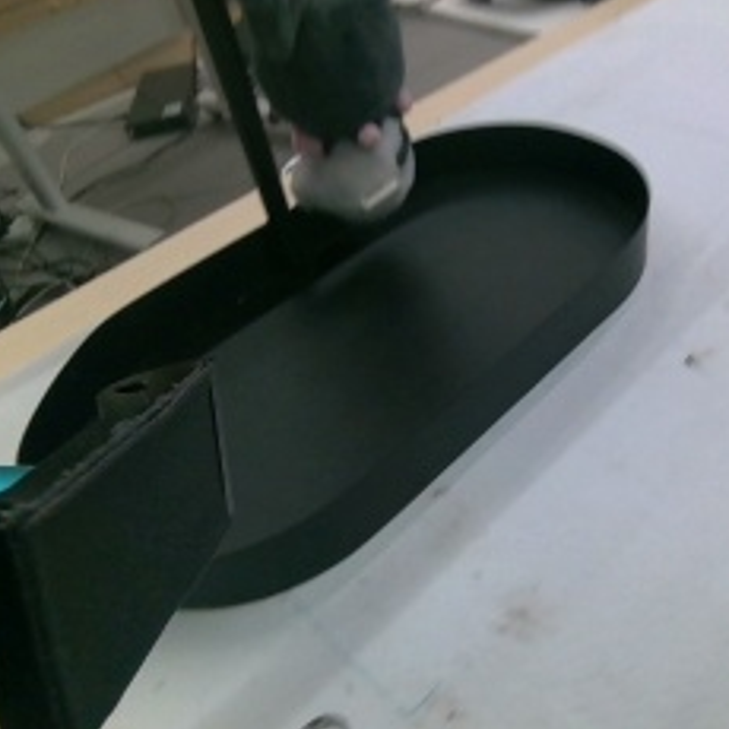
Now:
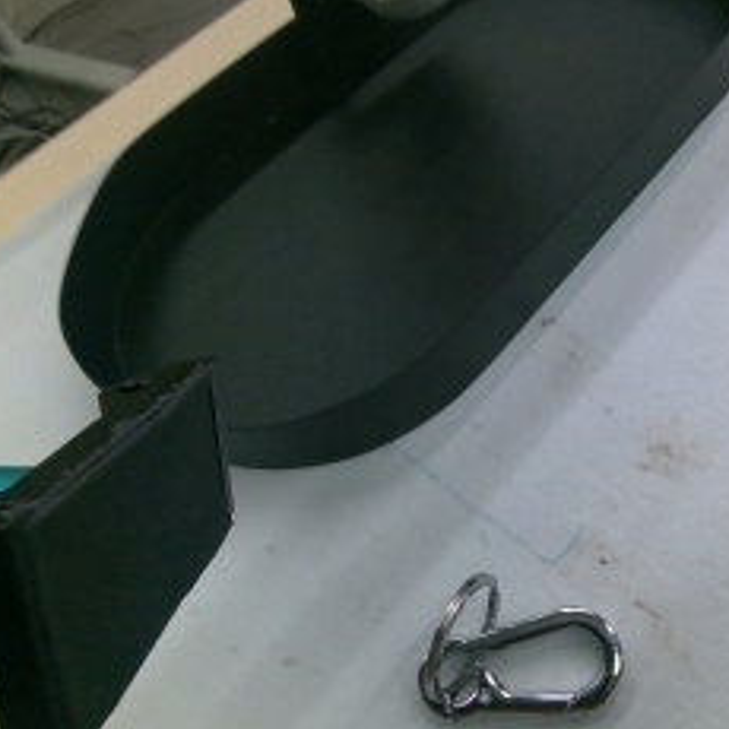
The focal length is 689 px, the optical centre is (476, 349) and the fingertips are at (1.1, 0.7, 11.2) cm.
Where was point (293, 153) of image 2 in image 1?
[253, 330]
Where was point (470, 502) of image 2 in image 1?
[345, 651]
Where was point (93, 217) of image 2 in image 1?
[67, 374]
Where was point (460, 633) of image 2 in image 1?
out of view
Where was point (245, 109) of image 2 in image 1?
[216, 291]
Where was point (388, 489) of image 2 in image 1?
[274, 635]
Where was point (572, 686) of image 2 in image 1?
out of view
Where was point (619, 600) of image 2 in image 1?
out of view
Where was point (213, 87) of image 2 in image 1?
[191, 273]
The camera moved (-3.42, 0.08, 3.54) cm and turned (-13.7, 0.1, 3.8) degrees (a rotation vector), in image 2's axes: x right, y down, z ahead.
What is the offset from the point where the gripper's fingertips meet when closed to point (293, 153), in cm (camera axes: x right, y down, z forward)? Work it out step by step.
Same point in image 1: (253, 330)
Lens distortion: small
With the camera's turn undone = (253, 330) rotated by (13.7, -0.1, -3.8) degrees = (238, 177)
Disparity in x = 238 - 293 = -55 px
Pixels from centre = 238 - 476 = -238 px
Depth = (focal length · move right - pixels from centre · move ahead) / disparity = (689 · (-3.42) - (-238) · 3.54) / (-55) = (-2356.38 - (-842.52)) / (-55) = -1513.86 / (-55) = 27.5 cm
Right of the camera = (x - centre x) · depth / focal length = (293 - 476) · 27.5 / 689 = -7.3 cm
Down from the camera = (y - centre y) · depth / focal length = (153 - 349) · 27.5 / 689 = -7.8 cm
Offset = (right, down, depth) - fingertips = (-7.3, -7.8, 27.5) - (1.1, 0.7, 11.2) = (-8.4, -8.5, 16.3) cm
Between the fingers? no
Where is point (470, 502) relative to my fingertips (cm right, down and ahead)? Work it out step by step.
Same point in image 1: (345, 651)
Lens distortion: small
With the camera's turn undone = (345, 651) rotated by (13.7, -0.1, -3.8) degrees = (367, 478)
Disparity in x = 367 - 470 = -103 px
Pixels from centre = 367 - 476 = -109 px
Depth = (focal length · move right - pixels from centre · move ahead) / disparity = (689 · (-3.42) - (-109) · 3.54) / (-103) = (-2356.38 - (-385.86)) / (-103) = -1970.52 / (-103) = 19.1 cm
Right of the camera = (x - centre x) · depth / focal length = (470 - 476) · 19.1 / 689 = -0.2 cm
Down from the camera = (y - centre y) · depth / focal length = (502 - 349) · 19.1 / 689 = 4.2 cm
Offset = (right, down, depth) - fingertips = (-0.2, 4.2, 19.1) - (1.1, 0.7, 11.2) = (-1.3, 3.5, 7.9) cm
Between the fingers? no
